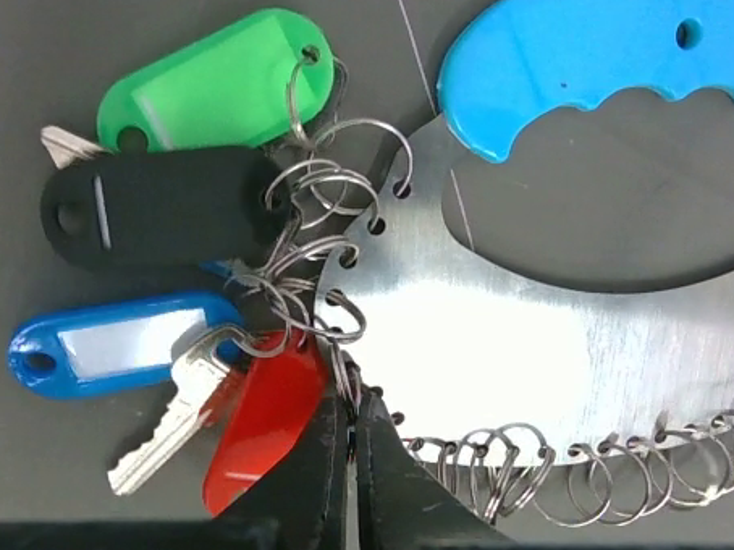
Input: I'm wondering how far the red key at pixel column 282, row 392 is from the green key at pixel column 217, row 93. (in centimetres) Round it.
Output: 6 cm.
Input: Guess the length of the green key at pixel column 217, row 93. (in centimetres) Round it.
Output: 5 cm.
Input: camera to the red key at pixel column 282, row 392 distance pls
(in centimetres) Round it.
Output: 14 cm.
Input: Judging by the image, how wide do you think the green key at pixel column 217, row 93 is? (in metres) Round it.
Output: 0.02 m.
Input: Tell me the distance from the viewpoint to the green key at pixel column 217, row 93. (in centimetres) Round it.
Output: 12 cm.
